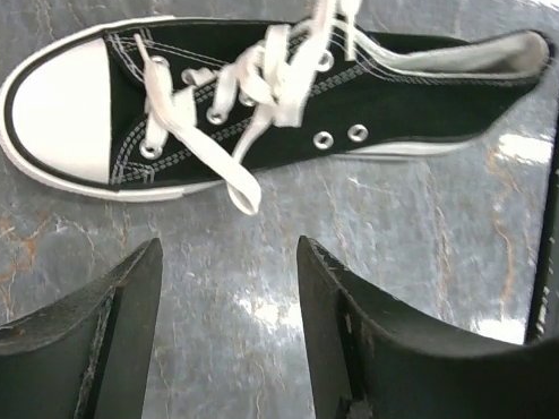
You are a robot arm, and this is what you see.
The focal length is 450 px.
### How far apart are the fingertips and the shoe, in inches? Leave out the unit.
3.6

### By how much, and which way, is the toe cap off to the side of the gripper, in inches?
2.9 left

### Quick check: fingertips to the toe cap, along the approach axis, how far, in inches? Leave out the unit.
3.0

